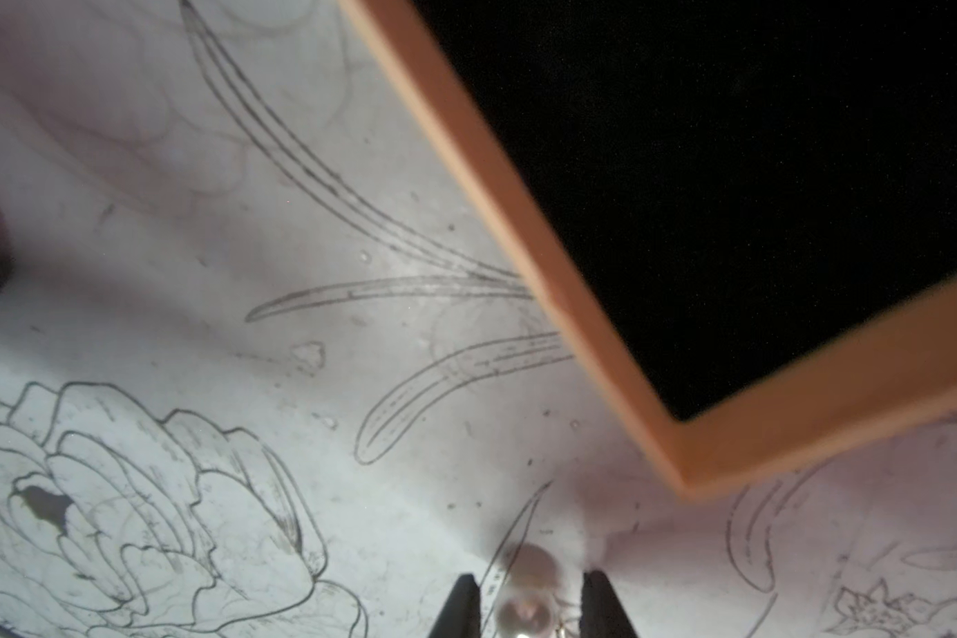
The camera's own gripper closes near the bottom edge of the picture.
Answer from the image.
Query: Sideways and up-down adjustment to point the claw at the pearl earring seen at [524, 622], in centimeters?
Result: 0.2 cm left; 1.2 cm down
